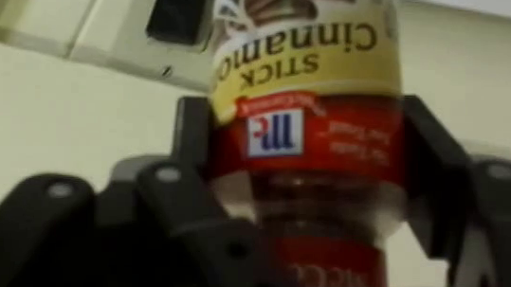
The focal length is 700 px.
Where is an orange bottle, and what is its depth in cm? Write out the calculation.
Location: (315, 139)
Opposite edges: (213, 120), (402, 120)
Size in pixels = 402 - 213 = 189 px
True size ≈ 3.9 cm
Depth = focal length × true size / size in pixels = 700 × 3.9 / 189 = 14.4 cm
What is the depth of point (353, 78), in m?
0.141
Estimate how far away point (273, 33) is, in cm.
14.9
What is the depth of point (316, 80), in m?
0.141
